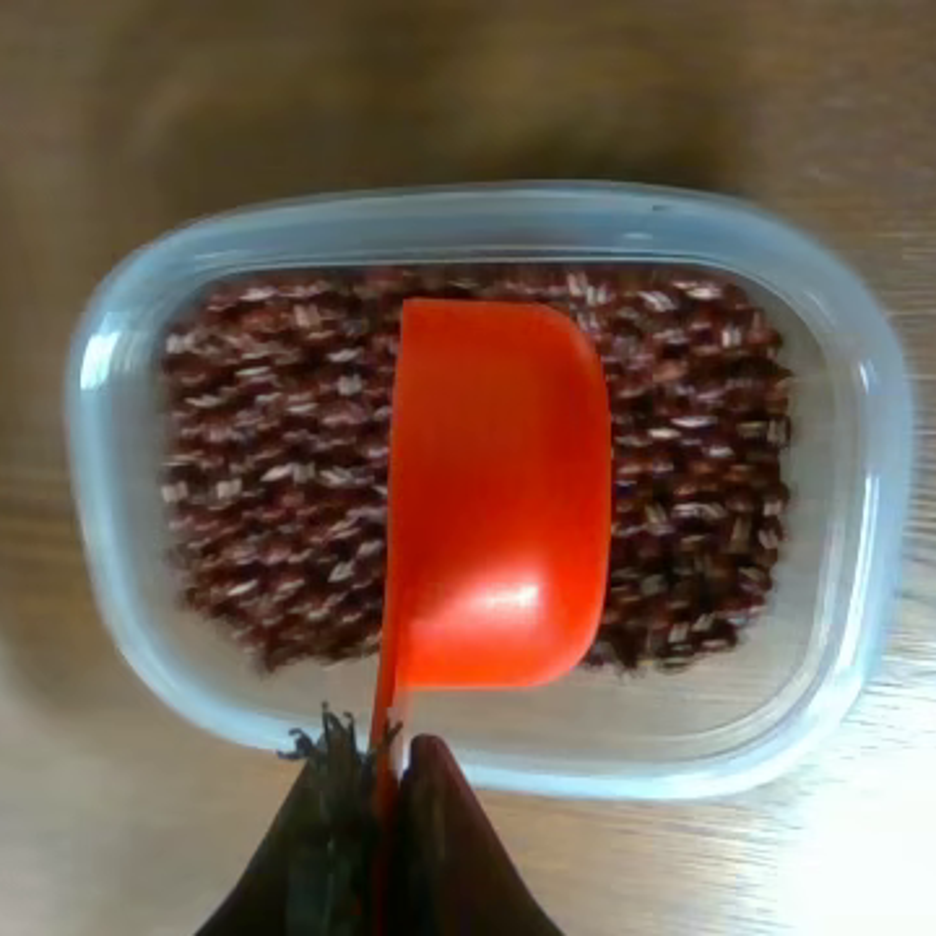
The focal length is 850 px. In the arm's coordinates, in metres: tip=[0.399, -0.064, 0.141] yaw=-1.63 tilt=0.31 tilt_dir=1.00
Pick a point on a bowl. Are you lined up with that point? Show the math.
Bowl: at (690, 737)
Going straight down, the gripper lands at: (544, 452)
Offset right in the picture ~ 0.039 m
Offset up in the picture ~ -0.040 m
Picture right, in the arm's axes = (cos(yaw), sin(yaw)) = (cos(-1.63), sin(-1.63)) = (-0.059, -0.998)
Picture up, in the arm's axes = (-sin(yaw), cos(yaw)) = (0.998, -0.059)
Move = offset right * picture right + offset up * picture up = 0.039 * (-0.059, -0.998) + (-0.040) * (0.998, -0.059) = (-0.042, -0.037) m
Goal = tip + move = (0.399, -0.064) + (-0.042, -0.037) = (0.357, -0.101) m
Distance to move = sqrt((-0.042)**2 + (-0.037)**2) = 0.056 m
Lined up (within 0.02 m)? 0.056 >= 0.02, so no
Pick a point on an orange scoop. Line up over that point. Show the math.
Orange scoop: at (497, 523)
Going straight down, the gripper lands at: (544, 452)
Offset right in the picture ~ 0.008 m, after correcting for the viewing angle (in raw pixels, the point is left of the landing spot)
Offset up in the picture ~ 0.027 m, after correcting for the viewing angle (in raw pixels, the point is below the landing spot)
Picture right, in the arm's axes = (cos(yaw), sin(yaw)) = (cos(-1.63), sin(-1.63)) = (-0.059, -0.998)
Picture up, in the arm's axes = (-sin(yaw), cos(yaw)) = (0.998, -0.059)
Move = offset right * picture right + offset up * picture up = 0.008 * (-0.059, -0.998) + 0.027 * (0.998, -0.059) = (0.026, -0.010) m
Goal = tip + move = (0.399, -0.064) + (0.026, -0.010) = (0.425, -0.074) m
Distance to move = sqrt(0.026**2 + (-0.010)**2) = 0.028 m
Already lined up (within 0.02 m)? 0.028 >= 0.02, so no
